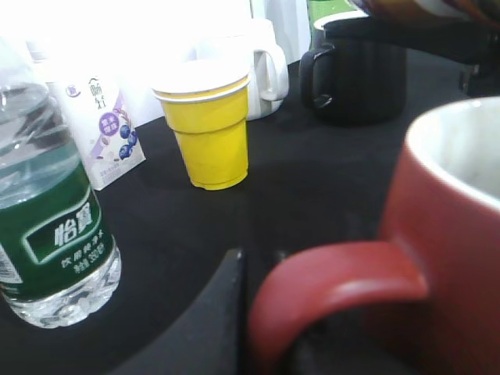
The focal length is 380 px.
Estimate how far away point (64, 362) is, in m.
0.178
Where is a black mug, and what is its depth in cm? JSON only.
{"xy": [353, 80], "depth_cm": 34.0}
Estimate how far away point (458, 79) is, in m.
0.429
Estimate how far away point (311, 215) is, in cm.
24.9
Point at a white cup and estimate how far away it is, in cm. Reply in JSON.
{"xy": [248, 41], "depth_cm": 37.0}
